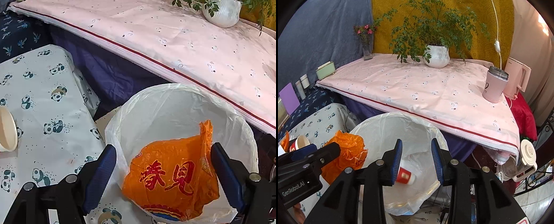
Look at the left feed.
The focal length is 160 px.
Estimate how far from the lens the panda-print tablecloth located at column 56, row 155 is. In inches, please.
8.3
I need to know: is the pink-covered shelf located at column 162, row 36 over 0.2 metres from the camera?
yes
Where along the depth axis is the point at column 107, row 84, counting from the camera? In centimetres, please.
71.4
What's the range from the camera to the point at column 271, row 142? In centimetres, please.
12.1
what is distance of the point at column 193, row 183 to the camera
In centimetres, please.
11.0
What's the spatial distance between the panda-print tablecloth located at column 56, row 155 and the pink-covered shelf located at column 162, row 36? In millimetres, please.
357
